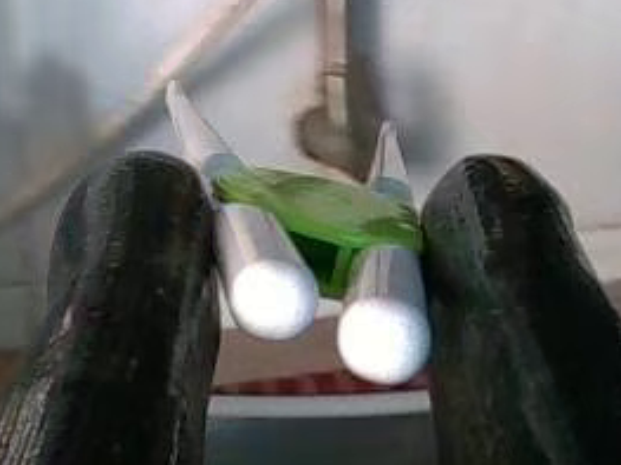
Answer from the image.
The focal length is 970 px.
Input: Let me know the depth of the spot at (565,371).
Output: That's 0.071 meters.
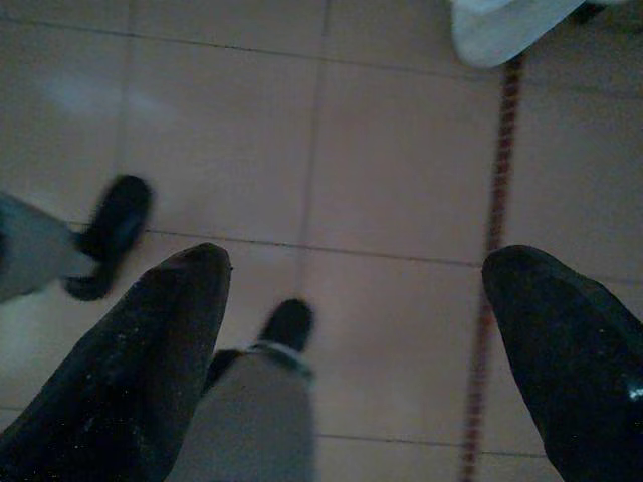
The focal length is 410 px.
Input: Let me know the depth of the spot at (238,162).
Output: That's 0.635 meters.
